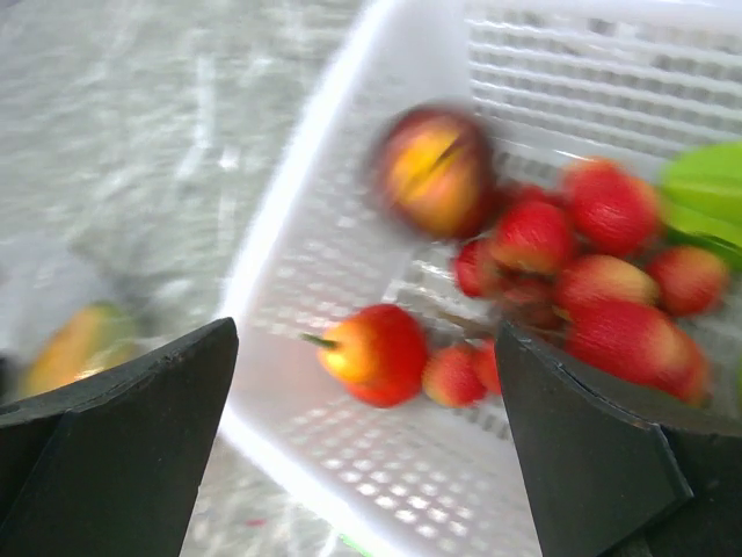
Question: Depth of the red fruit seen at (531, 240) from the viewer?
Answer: 22.1 cm

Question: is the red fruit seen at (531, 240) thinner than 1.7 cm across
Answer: No

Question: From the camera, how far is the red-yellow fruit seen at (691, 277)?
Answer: 21.5 cm

